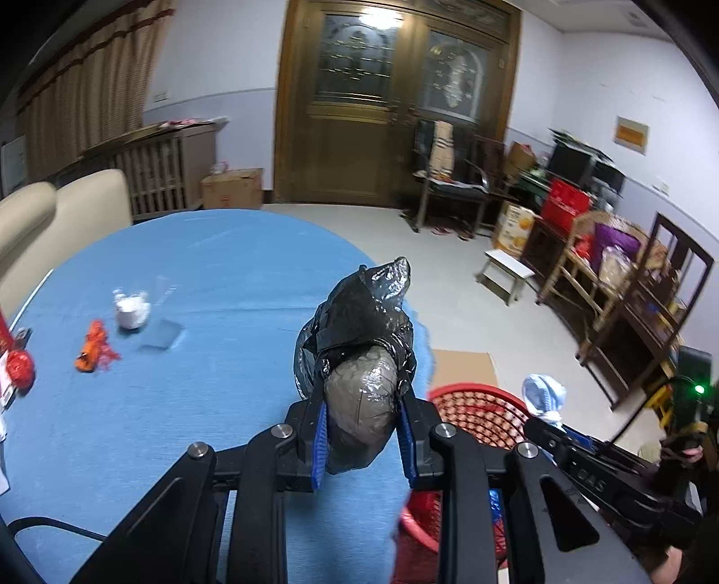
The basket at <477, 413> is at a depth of 14.0 inches.
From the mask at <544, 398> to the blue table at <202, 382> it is 12.6 inches.
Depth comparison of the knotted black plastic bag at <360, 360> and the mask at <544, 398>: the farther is the mask.
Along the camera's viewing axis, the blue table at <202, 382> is 10.0 inches out.
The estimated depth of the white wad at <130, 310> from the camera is 10.7 inches.
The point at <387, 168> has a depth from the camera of 94.5 inches.
